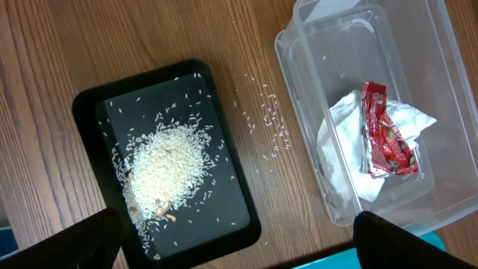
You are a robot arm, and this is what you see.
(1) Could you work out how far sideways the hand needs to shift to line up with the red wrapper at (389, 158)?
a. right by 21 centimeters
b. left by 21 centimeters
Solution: a.
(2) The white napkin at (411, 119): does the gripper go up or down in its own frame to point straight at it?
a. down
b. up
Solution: a.
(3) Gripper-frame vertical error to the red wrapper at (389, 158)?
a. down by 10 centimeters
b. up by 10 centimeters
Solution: a.
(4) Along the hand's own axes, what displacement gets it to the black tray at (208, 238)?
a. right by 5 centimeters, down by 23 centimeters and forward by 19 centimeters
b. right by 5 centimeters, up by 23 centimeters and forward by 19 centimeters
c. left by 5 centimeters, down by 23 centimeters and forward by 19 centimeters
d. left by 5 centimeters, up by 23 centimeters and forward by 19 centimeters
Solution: c.
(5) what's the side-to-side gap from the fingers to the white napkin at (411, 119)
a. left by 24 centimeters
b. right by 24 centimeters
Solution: b.
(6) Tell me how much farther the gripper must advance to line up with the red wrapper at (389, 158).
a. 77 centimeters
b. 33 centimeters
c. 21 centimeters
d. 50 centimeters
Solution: c.
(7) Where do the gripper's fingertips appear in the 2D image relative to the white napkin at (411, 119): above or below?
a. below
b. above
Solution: a.
